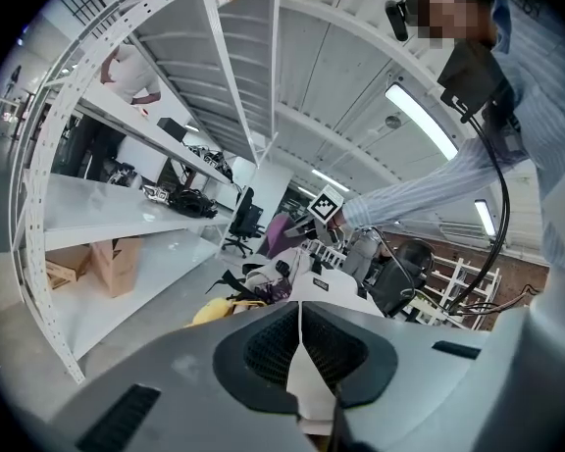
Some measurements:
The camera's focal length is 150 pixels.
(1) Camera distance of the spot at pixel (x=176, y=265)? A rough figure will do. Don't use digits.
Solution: Four feet.
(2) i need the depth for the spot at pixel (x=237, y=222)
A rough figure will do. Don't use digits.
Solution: Eight feet.
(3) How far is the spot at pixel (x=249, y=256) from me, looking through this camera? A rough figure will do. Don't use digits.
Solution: Nine feet.
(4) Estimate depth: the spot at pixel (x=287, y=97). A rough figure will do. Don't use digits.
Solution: Seven feet.
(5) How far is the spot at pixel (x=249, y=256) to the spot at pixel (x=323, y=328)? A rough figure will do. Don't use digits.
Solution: Nine feet.
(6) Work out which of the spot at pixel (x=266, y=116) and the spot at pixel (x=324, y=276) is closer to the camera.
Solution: The spot at pixel (x=324, y=276).
